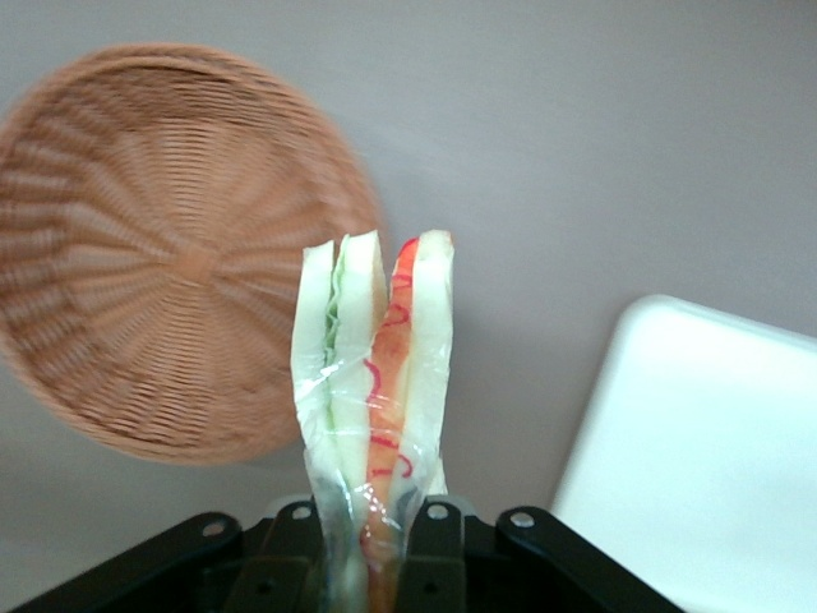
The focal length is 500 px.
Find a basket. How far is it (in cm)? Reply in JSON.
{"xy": [153, 256], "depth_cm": 38.3}
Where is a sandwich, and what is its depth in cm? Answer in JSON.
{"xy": [374, 383], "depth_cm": 13.6}
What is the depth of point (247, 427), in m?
0.377
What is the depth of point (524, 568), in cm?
10.2
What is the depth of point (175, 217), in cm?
37.8
